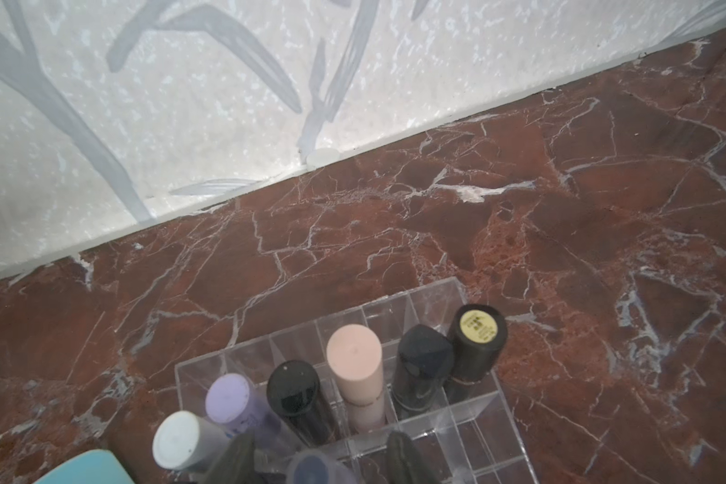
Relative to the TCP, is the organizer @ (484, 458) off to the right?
Yes.
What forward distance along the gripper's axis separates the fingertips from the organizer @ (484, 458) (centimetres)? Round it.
5 cm.
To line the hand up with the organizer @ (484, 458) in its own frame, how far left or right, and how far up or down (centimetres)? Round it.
9 cm to the right, 7 cm down.
